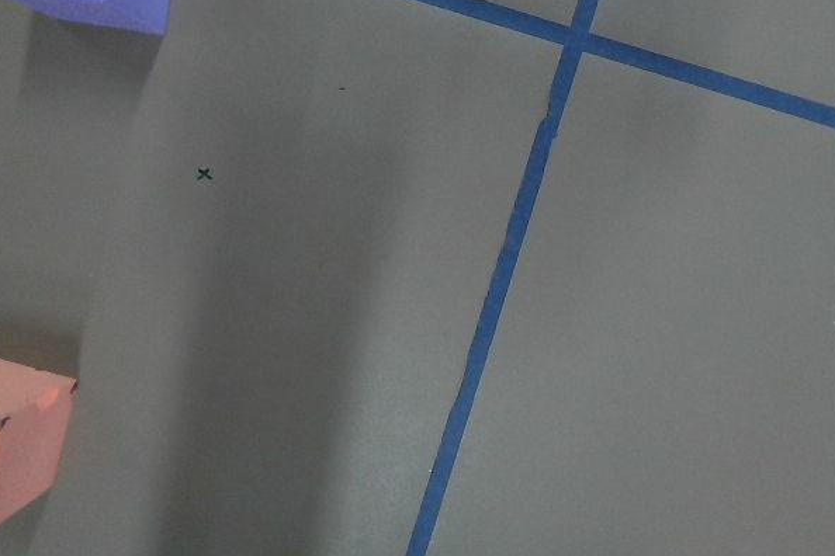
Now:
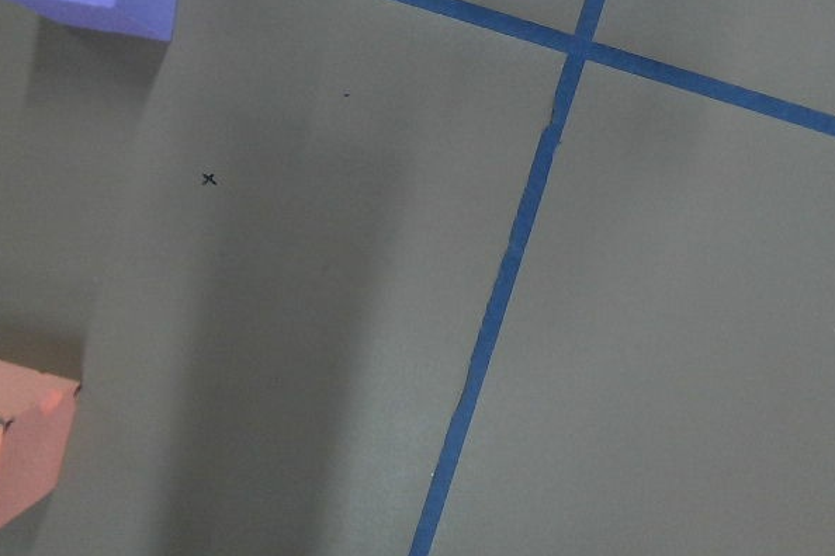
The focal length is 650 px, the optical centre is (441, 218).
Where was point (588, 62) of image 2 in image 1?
[585, 54]
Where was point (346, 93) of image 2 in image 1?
[341, 87]
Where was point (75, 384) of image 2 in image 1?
[71, 381]
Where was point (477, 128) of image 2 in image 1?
[473, 121]
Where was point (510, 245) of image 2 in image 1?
[508, 238]
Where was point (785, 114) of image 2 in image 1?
[783, 105]
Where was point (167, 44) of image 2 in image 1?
[161, 37]
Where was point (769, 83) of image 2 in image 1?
[767, 74]
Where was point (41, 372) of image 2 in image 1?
[37, 370]
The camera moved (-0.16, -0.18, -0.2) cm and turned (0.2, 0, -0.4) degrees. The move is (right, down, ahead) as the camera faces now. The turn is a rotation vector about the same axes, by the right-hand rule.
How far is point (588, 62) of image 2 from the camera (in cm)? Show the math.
Same point in image 1: (585, 54)
Lens distortion: small
Corrected for the turn = (585, 54) rotated by (-0.2, 0, 0.4) degrees = (586, 57)
Parallax in y = 57 - 62 = -5 px, too small to triangulate
Depth ~ 34.2 cm
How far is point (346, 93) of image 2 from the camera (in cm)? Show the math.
Same point in image 1: (341, 87)
Lens distortion: small
Corrected for the turn = (341, 87) rotated by (-0.2, 0, 0.4) degrees = (342, 89)
Parallax in x = 342 - 346 = -4 px, too small to triangulate
Depth ~ 34.1 cm
